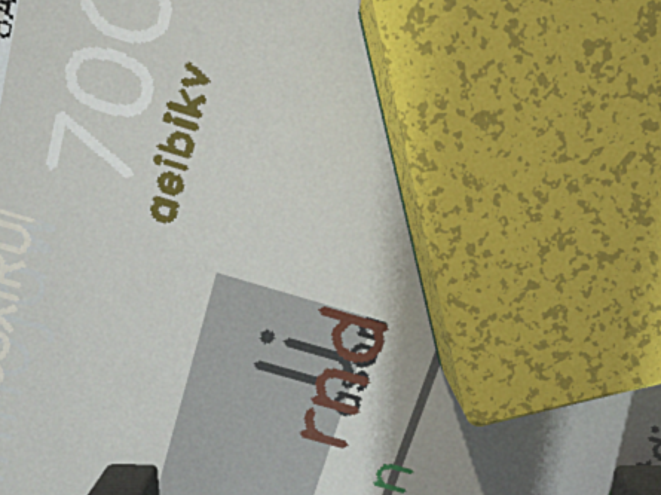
With the gripper as reference, the sponge at (551, 174) sits to the right.
Measured sideways from the fingers, the position of the surface at (146, 97) is 0.063 meters left.
Measured at the fingertips, my distance to the surface at (492, 75) is 0.088 meters.
Projected onto the approach axis, the distance from the fingertips to the sponge at (551, 174) comes to 0.022 meters.
The axial distance from the jaws to the surface at (146, 97) is 0.057 meters.
Pointing the TCP at the sponge at (551, 174) means moving it in the image up.
